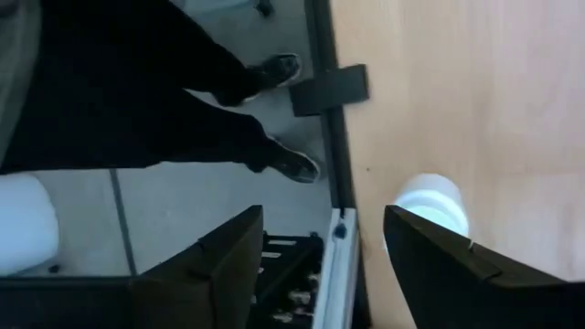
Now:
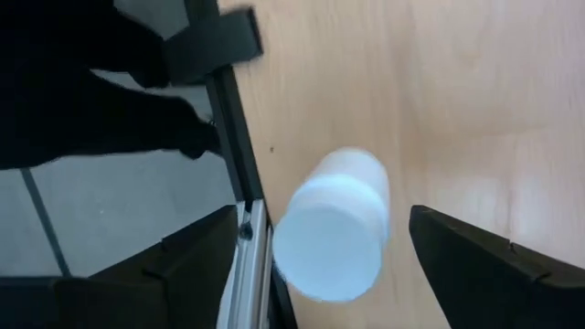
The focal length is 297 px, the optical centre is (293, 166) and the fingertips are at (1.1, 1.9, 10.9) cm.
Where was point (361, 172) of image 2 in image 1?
[440, 188]
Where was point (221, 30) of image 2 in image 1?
[338, 80]
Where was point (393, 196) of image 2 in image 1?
[466, 217]
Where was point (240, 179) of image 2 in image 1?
[338, 191]
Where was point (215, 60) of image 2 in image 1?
[331, 101]
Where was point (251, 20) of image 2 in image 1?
[363, 74]
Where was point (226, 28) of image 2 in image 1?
[342, 79]
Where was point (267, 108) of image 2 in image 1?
[367, 138]
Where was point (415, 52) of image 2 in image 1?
[493, 103]
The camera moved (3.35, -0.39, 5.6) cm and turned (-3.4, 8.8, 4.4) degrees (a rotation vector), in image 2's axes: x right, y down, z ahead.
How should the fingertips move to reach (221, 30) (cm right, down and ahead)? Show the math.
Same point in image 1: (338, 80)
Lens distortion: small
Corrected for the turn = (338, 80) rotated by (3.4, -8.8, -4.4) degrees = (285, 60)
Shift in x = 285 − 221 = 64 px
Pixels from centre = 285 − 293 = -8 px
Depth = (focal length × move right − pixels from centre × move ahead) / shift = (297 × 3.35 − (-8) × 5.6) / 64 = (994.95 − (-44.8)) / 64 = 1039.75 / 64 = 16.2 cm
Right of the camera = (x − centre x) × depth / focal length = (221 − 293) × 16.2 / 297 = -3.9 cm
Down from the camera = (y − centre y) × depth / focal length = (30 − 166) × 16.2 / 297 = -7.4 cm
From the fingertips = (right, down, depth) − fingertips = (-3.9, -7.4, 16.2) − (1.1, 1.9, 10.9) = (-5.0, -9.3, 5.3) cm
If I closed now, would that point be between the fingertips? no
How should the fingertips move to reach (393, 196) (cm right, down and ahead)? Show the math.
Same point in image 1: (466, 217)
Lens distortion: small, but the point shifts too little to triangulate reliably
Depth ≈ 16.0 cm
Right of the camera = (x − centre x) × depth / focal length = (393 − 293) × 16.0 / 297 = 5.4 cm
Down from the camera = (y − centre y) × depth / focal length = (196 − 166) × 16.0 / 297 = 1.6 cm
From the fingertips = (right, down, depth) − fingertips = (5.4, 1.6, 16.0) − (1.1, 1.9, 10.9) = (4.3, -0.3, 5.1) cm
If I closed now, would that point be between the fingertips? no
